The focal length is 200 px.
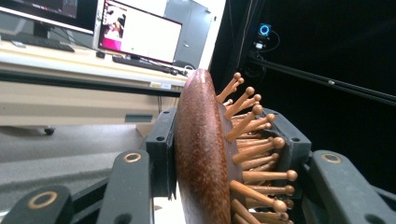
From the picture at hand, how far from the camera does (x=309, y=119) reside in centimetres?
118.6

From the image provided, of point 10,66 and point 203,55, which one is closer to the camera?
point 10,66

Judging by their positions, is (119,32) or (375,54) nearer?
(375,54)

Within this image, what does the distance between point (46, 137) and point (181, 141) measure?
1.921 meters

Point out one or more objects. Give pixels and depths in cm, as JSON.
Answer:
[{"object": "hairbrush", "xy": [206, 154], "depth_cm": 7.1}]

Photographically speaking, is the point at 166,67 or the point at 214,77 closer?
the point at 214,77

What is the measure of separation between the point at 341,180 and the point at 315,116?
4.135 feet

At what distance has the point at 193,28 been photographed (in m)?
4.446

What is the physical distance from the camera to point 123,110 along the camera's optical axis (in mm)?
1440

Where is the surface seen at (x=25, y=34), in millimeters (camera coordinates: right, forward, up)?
(-1112, 1289, 495)

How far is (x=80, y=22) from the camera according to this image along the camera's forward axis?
1.399 meters

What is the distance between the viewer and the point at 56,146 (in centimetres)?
151.6

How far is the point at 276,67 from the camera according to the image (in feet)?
4.159

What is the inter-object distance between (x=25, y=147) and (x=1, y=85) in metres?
0.597

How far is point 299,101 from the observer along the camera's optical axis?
4.037 ft

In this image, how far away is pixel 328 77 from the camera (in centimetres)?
106.9

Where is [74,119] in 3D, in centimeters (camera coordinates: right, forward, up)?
(-79.5, 129.1, -4.4)

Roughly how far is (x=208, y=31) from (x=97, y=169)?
407.1 cm
